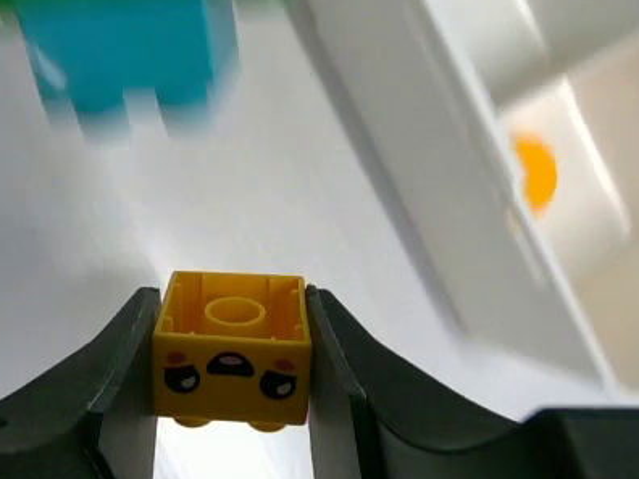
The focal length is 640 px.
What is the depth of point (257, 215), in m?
0.300
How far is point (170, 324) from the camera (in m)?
0.128
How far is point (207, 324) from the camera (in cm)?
12.9
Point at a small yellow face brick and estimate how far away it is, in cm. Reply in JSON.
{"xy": [229, 334], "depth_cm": 12.6}
